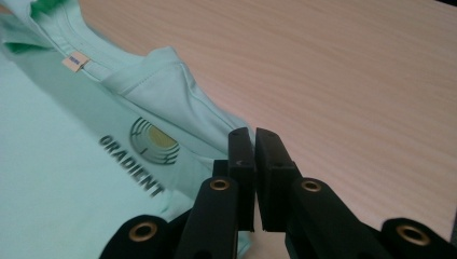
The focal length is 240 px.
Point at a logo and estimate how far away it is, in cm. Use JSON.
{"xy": [156, 147], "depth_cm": 16.5}
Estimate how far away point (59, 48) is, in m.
0.222
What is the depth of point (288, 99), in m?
0.199
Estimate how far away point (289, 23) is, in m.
0.261
